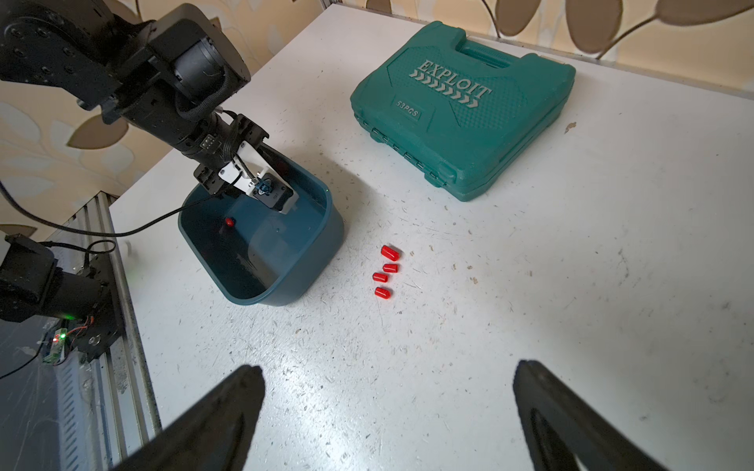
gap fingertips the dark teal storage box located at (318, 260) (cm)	24.2
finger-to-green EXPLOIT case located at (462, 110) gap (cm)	30.9
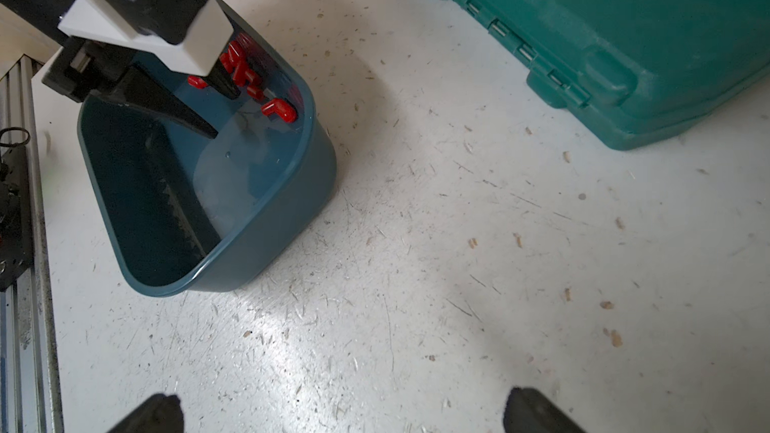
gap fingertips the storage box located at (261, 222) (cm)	12.6
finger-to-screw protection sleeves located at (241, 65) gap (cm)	27.4
